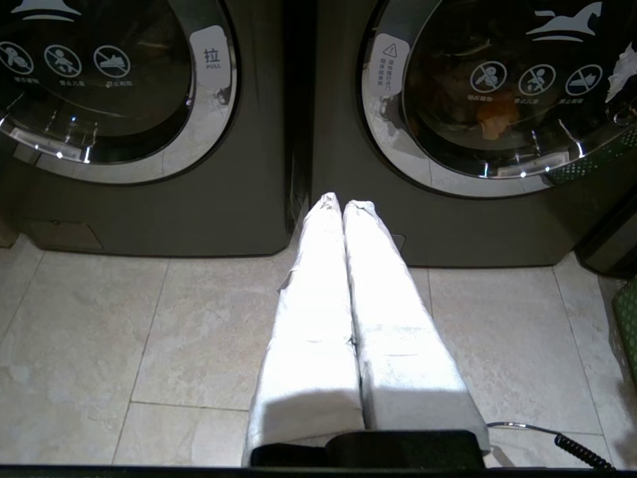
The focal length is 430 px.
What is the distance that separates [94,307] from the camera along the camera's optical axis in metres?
1.01

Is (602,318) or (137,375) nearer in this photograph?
(137,375)

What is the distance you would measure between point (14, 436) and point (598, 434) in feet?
3.91

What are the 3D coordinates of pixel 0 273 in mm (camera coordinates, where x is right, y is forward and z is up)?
(-800, 1049, -88)

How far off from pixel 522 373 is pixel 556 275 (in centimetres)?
29.7

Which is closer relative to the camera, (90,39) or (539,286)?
(90,39)

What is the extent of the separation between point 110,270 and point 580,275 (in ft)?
3.91

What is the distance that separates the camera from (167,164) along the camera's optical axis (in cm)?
80.8

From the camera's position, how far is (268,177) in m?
0.88

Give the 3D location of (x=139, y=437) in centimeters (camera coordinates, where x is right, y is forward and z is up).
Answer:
(-36.6, 85.8, -40.4)

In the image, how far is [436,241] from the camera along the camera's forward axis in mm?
1011

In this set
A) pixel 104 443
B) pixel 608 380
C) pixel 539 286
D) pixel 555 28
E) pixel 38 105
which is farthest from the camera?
pixel 539 286

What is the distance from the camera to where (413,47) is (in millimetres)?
626

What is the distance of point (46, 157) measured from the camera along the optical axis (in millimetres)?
774

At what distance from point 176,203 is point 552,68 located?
0.72m

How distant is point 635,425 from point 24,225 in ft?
4.63

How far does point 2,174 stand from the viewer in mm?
842

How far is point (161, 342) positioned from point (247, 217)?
34.7cm

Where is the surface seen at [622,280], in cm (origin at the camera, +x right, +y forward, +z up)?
(76.3, 111.4, -10.5)

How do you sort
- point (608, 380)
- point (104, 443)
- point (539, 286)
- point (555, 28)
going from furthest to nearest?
1. point (539, 286)
2. point (608, 380)
3. point (104, 443)
4. point (555, 28)

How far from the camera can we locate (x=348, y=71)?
0.67 metres

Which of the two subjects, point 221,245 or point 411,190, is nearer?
point 411,190

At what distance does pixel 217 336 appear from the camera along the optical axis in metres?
0.99
